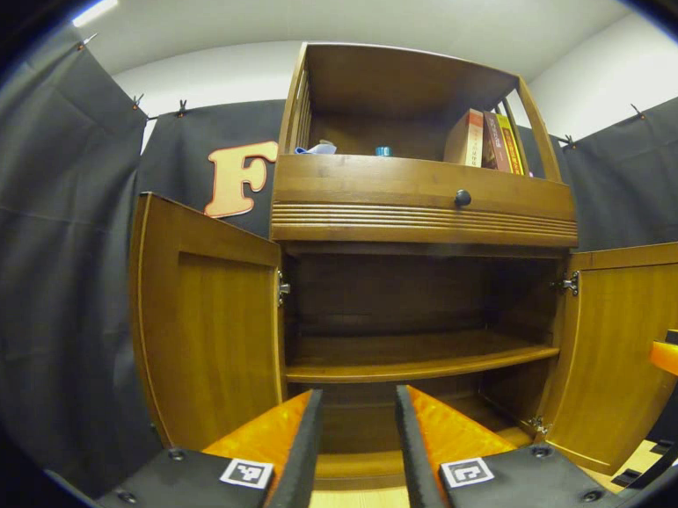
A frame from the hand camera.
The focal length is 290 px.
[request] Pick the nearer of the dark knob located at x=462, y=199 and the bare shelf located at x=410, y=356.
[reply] the dark knob
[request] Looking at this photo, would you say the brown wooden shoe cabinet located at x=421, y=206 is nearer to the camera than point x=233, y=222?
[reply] yes
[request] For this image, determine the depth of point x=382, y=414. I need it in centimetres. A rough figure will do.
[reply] 70 centimetres
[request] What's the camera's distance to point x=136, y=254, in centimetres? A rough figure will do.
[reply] 12 centimetres
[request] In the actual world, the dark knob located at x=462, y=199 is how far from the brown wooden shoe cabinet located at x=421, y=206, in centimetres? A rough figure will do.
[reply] 6 centimetres
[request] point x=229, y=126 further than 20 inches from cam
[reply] yes
